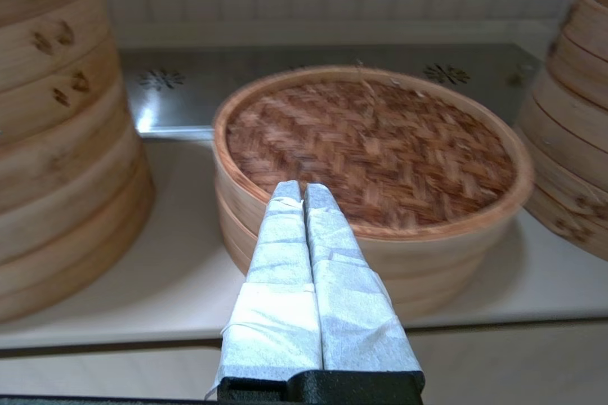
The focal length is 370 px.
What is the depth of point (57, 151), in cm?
26.5
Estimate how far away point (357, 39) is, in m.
0.72
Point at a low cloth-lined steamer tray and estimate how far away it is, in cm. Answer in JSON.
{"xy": [360, 130], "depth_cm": 32.5}
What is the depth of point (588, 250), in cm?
35.3
